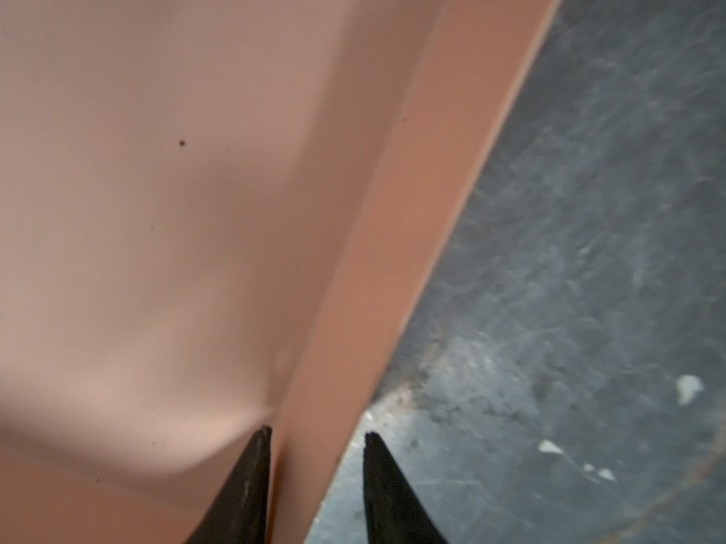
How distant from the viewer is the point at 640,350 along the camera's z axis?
121mm

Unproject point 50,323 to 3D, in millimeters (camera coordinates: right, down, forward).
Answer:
(-101, 15, 85)

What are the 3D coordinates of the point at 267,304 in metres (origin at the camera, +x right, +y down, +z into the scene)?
(-0.031, 0.010, 0.095)

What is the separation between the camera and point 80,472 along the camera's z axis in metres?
0.098

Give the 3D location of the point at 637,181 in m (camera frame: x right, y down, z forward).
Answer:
(0.084, -0.026, 0.108)

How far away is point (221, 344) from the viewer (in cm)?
9.5

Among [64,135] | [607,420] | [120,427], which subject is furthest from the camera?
[607,420]

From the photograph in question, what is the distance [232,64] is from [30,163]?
0.212 feet

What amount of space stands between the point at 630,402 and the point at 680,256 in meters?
0.050

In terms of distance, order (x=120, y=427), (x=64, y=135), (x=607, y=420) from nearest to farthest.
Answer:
(x=64, y=135) → (x=120, y=427) → (x=607, y=420)

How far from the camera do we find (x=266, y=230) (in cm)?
9.0

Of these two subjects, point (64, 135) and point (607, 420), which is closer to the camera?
point (64, 135)

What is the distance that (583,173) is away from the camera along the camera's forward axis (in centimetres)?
10.5

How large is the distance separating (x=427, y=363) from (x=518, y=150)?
0.229 feet

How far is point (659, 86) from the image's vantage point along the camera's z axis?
10.2 centimetres

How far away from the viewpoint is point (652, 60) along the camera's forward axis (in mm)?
100

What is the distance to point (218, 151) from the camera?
0.273ft

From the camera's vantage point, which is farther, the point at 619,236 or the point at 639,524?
the point at 639,524

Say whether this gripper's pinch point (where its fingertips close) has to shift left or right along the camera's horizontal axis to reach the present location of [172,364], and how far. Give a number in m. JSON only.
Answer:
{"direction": "left", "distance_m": 0.051}

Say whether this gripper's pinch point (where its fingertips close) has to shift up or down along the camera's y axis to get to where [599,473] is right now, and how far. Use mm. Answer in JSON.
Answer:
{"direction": "down", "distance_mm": 21}

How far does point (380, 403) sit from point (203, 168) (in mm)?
92

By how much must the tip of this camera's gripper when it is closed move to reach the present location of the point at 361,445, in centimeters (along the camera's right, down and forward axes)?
(1.1, 0.8, 1.7)

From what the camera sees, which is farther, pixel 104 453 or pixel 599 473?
pixel 599 473

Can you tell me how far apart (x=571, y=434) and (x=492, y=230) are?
0.262 ft

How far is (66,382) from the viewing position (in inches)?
3.55

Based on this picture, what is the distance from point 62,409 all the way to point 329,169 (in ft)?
0.387

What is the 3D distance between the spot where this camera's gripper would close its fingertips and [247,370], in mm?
33
